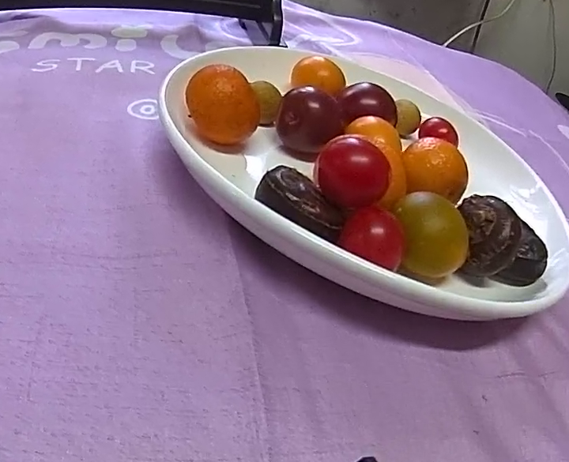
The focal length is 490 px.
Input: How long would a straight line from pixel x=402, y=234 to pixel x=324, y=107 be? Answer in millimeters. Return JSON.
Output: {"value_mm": 97}
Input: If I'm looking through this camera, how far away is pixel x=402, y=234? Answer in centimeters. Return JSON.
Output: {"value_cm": 20.1}
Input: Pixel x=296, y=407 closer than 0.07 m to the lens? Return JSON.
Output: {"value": false}
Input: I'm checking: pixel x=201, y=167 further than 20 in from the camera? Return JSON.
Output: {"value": false}
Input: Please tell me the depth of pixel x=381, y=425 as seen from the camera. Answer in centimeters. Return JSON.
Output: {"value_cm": 16.6}
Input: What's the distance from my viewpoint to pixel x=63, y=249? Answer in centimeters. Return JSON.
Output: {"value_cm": 18.5}
